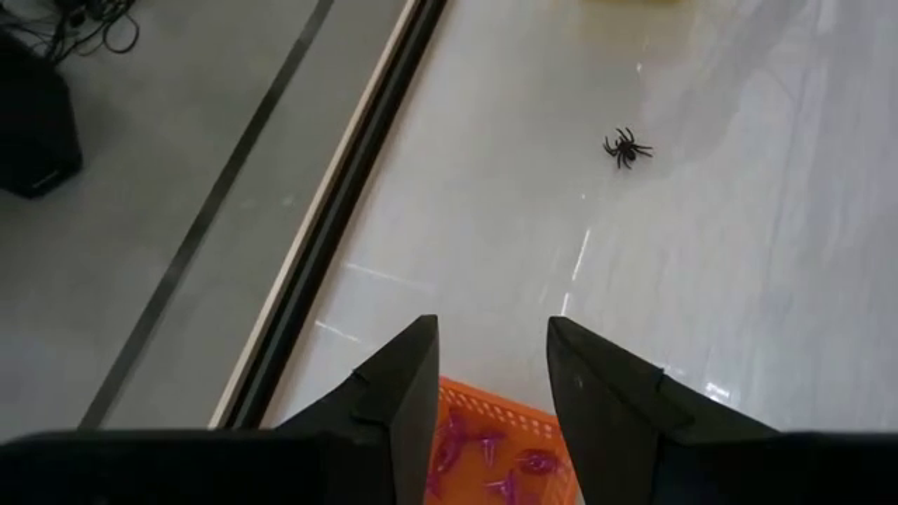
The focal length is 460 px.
finger-to-orange basket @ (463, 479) gap	8.1 inches
the spider distance from lens	13.0 inches
the spider side relative to gripper (left/right)	right
